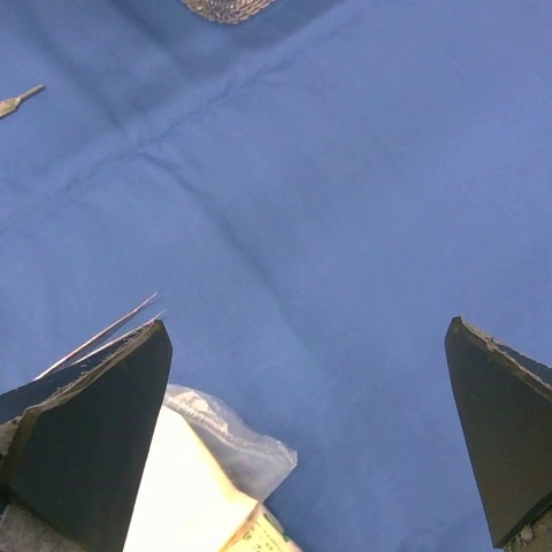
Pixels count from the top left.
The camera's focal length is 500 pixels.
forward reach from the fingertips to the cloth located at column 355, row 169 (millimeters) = 195
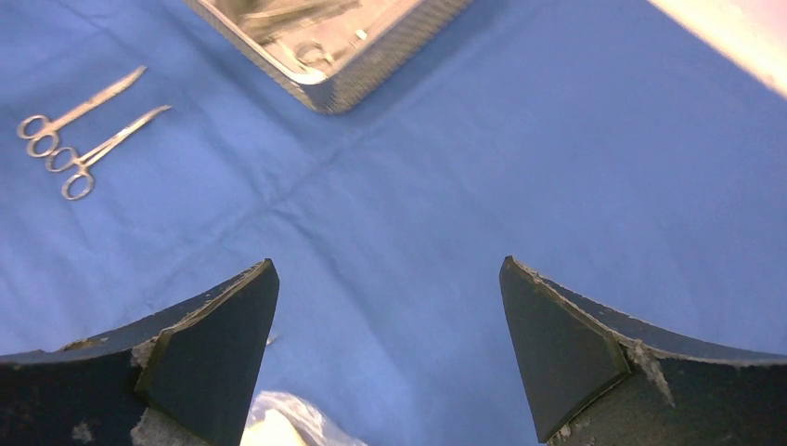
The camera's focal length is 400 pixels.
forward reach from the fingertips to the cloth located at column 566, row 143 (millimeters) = 193
